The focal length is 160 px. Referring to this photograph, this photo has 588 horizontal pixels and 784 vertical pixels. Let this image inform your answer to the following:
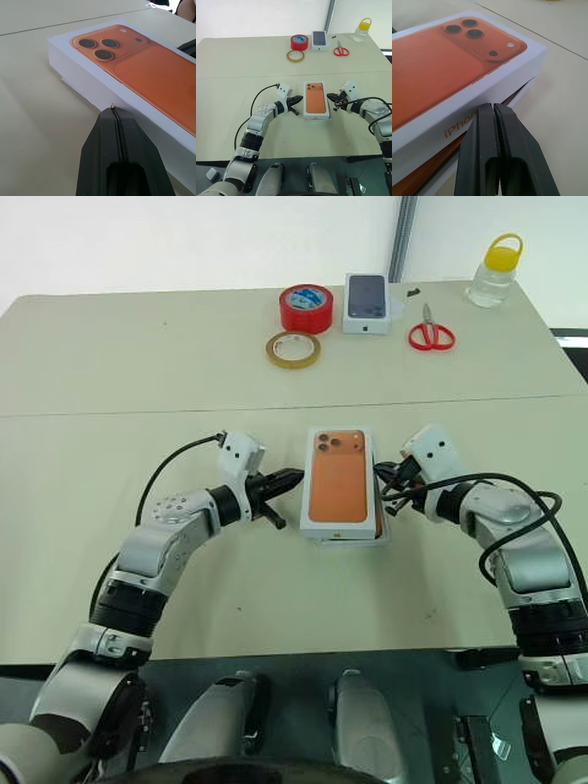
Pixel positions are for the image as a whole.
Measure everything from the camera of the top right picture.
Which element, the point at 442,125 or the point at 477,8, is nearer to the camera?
the point at 442,125

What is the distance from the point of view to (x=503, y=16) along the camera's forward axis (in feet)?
0.853

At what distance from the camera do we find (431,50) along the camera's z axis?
0.116 m

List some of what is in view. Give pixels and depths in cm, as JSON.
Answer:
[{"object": "white box", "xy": [437, 185], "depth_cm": 9.3}, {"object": "phone", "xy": [427, 174], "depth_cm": 8.7}]

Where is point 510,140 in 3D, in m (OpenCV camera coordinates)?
(0.008, 0.017, 0.065)

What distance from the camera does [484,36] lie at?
135 millimetres

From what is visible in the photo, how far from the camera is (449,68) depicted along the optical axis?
104 mm

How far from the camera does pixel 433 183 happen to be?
91 millimetres

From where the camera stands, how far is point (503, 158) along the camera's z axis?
6.2 centimetres

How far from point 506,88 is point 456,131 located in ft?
0.148

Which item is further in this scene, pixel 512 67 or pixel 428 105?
pixel 512 67

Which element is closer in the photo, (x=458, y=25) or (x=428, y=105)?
(x=428, y=105)

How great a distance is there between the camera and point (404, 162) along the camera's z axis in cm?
7.3

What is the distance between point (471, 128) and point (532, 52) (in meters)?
0.080

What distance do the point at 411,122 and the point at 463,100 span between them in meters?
0.028

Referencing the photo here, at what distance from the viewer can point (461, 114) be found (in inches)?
3.45

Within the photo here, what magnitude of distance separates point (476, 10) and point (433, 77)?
21.4cm

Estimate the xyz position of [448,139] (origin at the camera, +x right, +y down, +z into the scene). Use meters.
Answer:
(-0.024, 0.024, 0.090)
